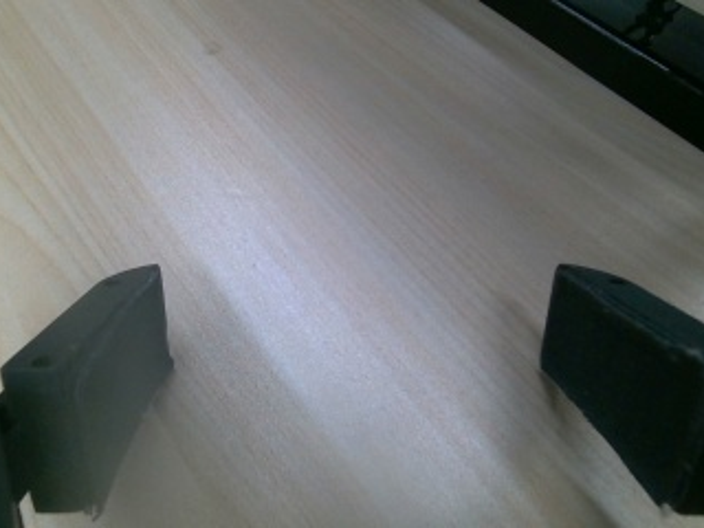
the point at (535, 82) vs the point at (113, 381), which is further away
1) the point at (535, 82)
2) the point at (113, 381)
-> 1)
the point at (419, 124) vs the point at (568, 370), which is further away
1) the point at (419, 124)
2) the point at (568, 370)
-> 1)
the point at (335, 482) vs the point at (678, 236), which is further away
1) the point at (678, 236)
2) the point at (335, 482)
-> 1)
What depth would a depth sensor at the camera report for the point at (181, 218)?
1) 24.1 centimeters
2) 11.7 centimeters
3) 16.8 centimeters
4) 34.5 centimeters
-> 2)
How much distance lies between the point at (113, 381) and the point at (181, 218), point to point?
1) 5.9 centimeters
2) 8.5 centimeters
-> 1)
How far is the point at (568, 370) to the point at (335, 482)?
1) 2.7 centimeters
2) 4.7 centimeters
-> 2)
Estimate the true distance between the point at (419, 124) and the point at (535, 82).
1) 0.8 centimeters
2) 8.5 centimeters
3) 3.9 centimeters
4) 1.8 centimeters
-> 3)
